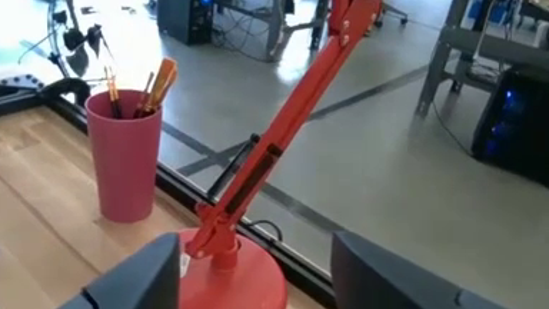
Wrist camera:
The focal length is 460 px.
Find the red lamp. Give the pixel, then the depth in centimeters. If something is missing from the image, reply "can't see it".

(239, 296), 39.6 centimetres

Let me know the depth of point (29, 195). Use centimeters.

50.6

